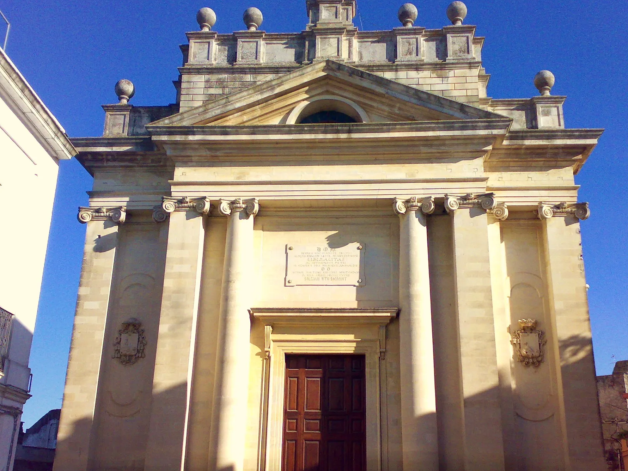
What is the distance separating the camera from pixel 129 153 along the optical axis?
1560 cm

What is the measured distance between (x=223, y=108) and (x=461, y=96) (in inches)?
203

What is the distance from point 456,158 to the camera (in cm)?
1468

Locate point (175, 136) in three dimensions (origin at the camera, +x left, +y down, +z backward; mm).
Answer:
(2877, -2048, -14807)

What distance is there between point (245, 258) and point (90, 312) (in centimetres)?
344

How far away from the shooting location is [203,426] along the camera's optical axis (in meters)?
13.4

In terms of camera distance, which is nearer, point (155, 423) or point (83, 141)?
point (155, 423)

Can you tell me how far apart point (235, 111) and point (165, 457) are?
7.16 meters

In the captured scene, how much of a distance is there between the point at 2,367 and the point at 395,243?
7712 millimetres

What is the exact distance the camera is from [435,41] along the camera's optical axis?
16.2 m

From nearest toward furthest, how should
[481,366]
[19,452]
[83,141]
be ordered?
1. [481,366]
2. [83,141]
3. [19,452]

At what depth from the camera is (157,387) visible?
44.2 feet

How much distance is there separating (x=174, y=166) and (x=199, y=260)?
7.41 feet

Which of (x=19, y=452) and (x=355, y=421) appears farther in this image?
(x=19, y=452)

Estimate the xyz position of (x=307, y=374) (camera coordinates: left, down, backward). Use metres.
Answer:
(0.13, 2.81, -14.29)

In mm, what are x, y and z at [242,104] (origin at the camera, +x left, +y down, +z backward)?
(1526, -2773, -15175)

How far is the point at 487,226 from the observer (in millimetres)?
14244

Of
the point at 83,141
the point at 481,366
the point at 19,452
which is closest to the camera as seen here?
the point at 481,366

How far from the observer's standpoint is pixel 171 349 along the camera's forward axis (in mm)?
13707

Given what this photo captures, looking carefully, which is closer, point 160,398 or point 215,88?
point 160,398

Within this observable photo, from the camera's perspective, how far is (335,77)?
15318 mm

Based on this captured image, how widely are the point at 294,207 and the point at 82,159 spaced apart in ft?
16.0

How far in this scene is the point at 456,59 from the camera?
1583 cm
